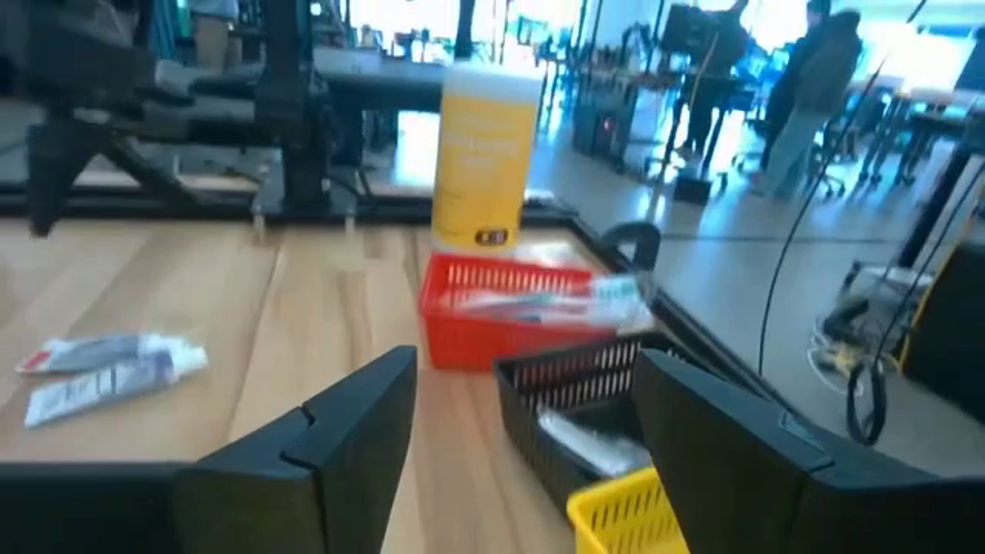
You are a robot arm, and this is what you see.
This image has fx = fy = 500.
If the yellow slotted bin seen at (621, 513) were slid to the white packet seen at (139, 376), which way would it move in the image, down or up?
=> up
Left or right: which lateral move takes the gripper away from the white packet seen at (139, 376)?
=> right
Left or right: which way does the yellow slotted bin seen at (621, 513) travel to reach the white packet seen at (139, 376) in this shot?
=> left
